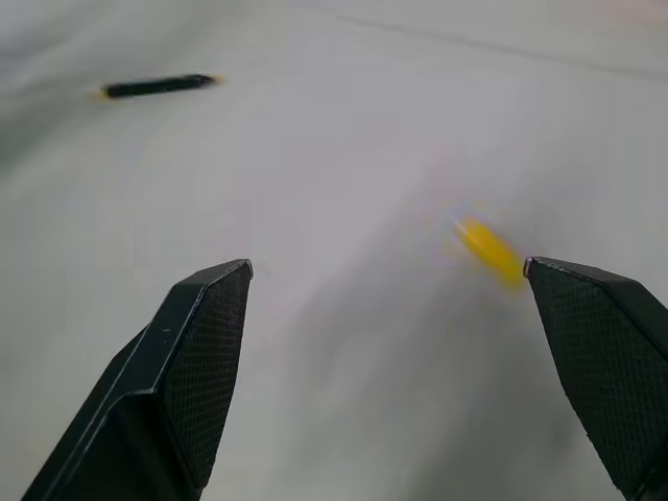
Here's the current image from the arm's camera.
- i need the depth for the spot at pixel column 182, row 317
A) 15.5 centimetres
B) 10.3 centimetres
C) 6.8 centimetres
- C)
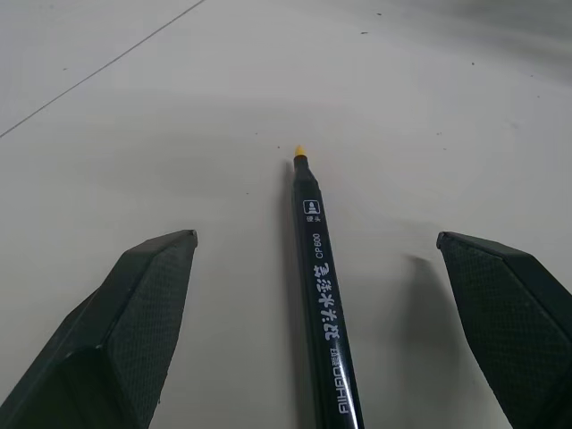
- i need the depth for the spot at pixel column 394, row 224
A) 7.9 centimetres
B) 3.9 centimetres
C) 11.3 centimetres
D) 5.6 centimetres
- C)
